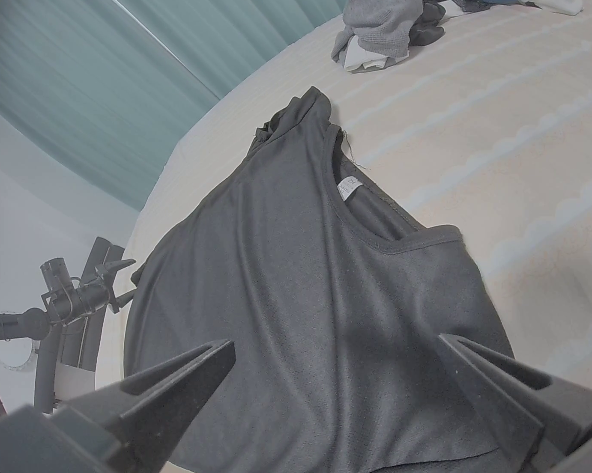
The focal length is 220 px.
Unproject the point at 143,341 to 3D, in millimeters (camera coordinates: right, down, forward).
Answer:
(-293, 196, 359)

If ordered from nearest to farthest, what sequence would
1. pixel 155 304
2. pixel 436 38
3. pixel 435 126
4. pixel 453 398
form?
pixel 453 398
pixel 435 126
pixel 436 38
pixel 155 304

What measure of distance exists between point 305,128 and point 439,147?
0.605ft

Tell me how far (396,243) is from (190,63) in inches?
68.06

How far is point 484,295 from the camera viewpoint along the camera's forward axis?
10.2 centimetres

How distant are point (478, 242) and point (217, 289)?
0.914ft

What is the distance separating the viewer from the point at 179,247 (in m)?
0.413

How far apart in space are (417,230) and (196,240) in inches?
13.58

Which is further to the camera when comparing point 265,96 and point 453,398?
point 265,96

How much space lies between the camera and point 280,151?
1.081 ft

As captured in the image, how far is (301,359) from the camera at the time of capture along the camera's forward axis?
16.2cm

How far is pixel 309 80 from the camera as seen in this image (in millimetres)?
434

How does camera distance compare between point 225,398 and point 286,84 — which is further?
point 286,84

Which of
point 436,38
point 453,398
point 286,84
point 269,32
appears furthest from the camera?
point 269,32

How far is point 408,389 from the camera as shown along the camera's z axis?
106mm

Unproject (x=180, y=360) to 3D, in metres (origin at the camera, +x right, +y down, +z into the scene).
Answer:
(-0.042, 0.044, 0.069)

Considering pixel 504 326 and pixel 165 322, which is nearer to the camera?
pixel 504 326

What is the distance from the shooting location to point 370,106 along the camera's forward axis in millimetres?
257

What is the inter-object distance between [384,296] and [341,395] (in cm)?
7.6

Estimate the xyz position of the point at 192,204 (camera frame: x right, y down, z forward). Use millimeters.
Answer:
(-239, -72, 492)

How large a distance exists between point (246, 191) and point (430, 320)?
0.982ft

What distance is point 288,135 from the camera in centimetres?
32.9

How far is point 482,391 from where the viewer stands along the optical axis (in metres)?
0.047
